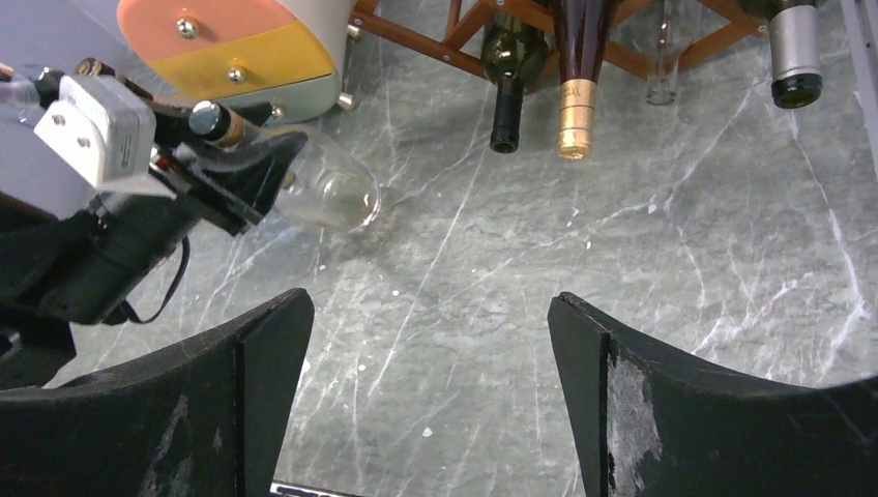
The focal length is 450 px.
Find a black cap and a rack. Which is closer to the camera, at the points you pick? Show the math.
Black cap: at (796, 90), depth ≈ 31.2 cm
Rack: at (465, 25), depth ≈ 46.8 cm
Compare the depths: 31.2 < 46.8
Answer: black cap
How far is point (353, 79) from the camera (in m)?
0.659
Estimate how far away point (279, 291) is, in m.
0.590
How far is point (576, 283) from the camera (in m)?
0.474
